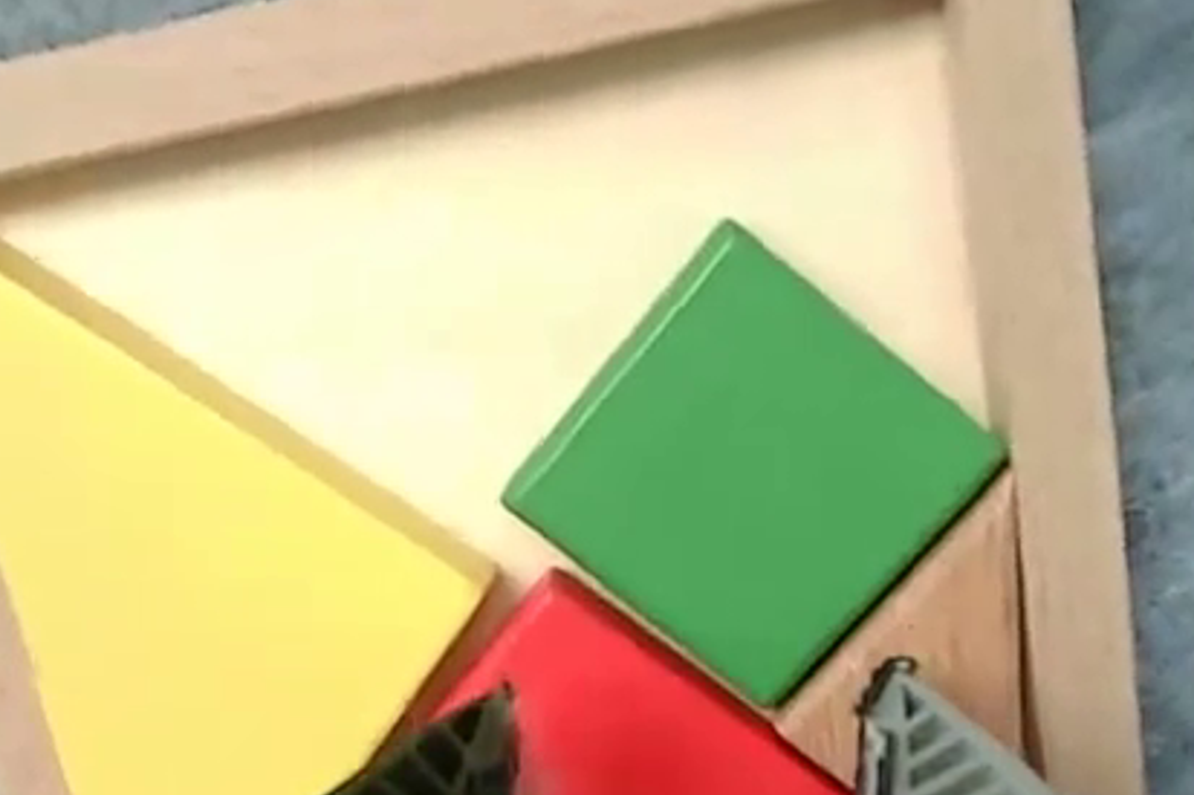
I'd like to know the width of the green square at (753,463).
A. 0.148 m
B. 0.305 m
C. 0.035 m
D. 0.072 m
C. 0.035 m
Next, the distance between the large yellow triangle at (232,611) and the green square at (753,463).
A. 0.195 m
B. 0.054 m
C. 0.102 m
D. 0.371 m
B. 0.054 m
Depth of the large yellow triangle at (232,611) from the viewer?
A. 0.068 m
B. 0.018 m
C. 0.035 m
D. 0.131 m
D. 0.131 m
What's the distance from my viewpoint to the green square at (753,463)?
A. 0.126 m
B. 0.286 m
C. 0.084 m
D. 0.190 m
A. 0.126 m
